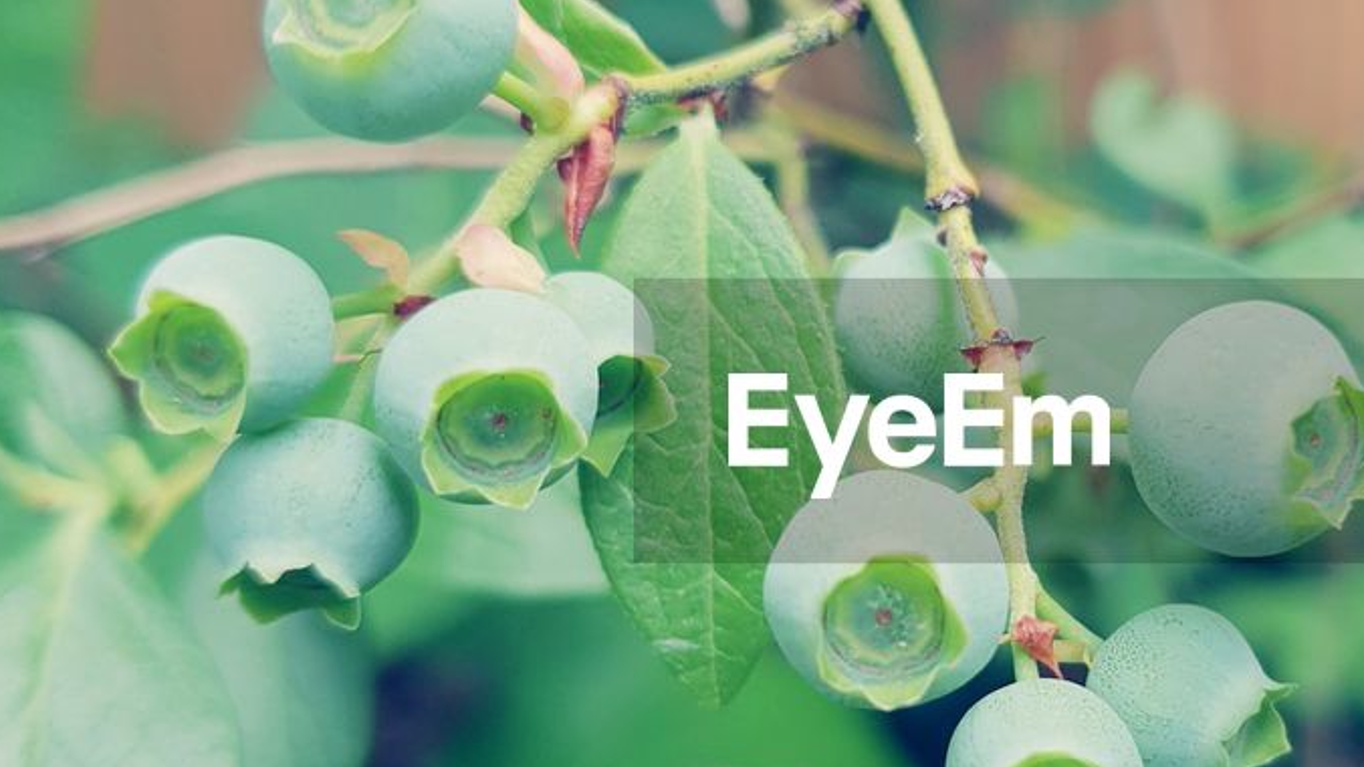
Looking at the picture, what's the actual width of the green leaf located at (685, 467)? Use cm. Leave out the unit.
1.3
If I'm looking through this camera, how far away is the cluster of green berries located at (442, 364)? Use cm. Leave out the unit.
10.6
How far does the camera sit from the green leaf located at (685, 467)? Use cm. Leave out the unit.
11.8
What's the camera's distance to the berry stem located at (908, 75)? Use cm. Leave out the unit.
11.8
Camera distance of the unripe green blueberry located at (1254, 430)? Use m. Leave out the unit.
0.110
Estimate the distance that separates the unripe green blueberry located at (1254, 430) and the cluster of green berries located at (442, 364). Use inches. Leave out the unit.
1.5
